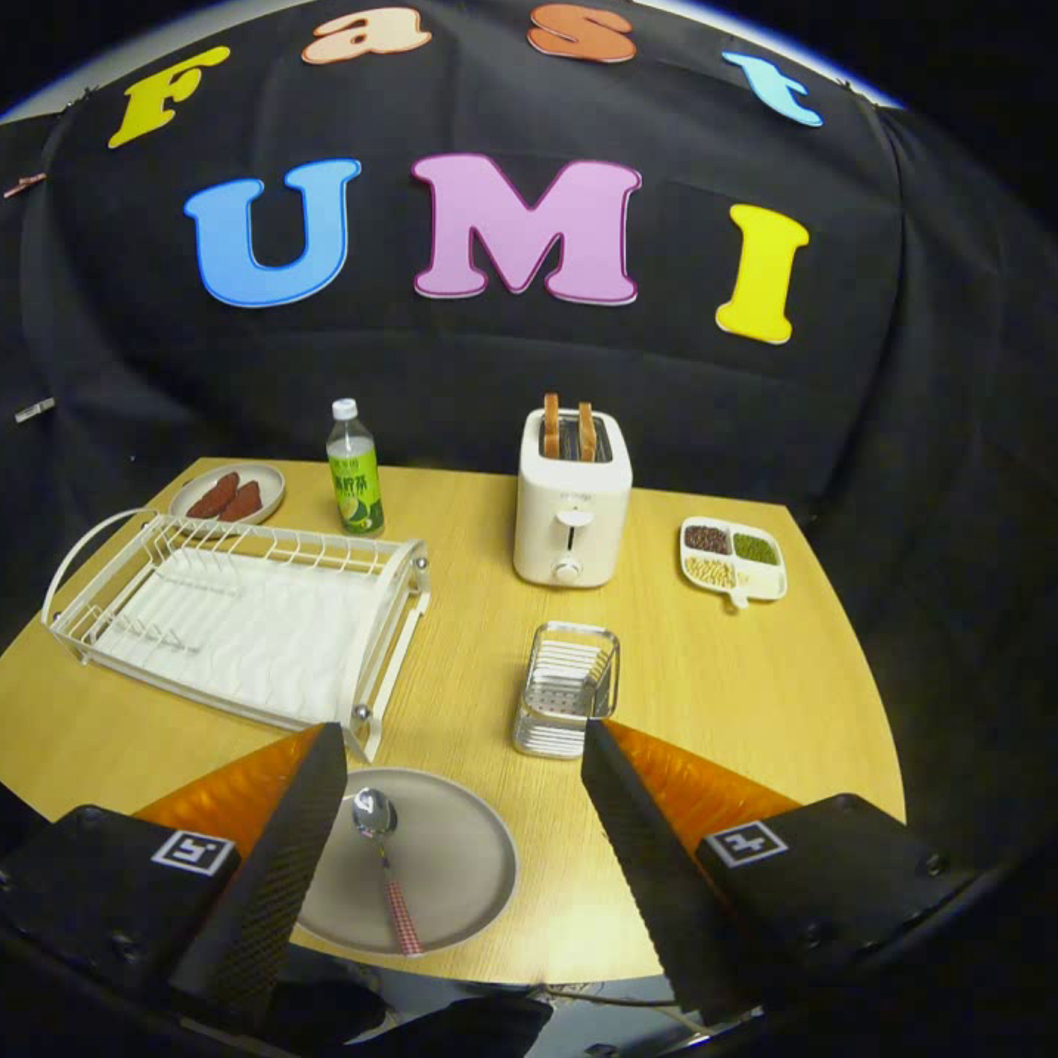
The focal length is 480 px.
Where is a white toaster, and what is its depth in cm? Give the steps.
Location: (573, 503)
Edge pixels: (517, 488), (629, 498)
Size in pixels = sqrt((629 - 517)**2 + (498 - 488)**2) = 112 px
Real size ~ 11.8 cm
Distance = focal length * real size / size in pixels = 480 * 11.8 / 112 = 50.6 cm
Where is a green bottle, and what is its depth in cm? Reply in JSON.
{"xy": [353, 471], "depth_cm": 57.4}
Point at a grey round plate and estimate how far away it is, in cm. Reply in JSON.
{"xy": [440, 859], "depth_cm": 29.6}
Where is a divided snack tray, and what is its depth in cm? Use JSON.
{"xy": [732, 558], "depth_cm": 57.6}
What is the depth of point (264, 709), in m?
0.364
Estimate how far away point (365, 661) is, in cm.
38.4
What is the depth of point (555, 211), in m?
0.541
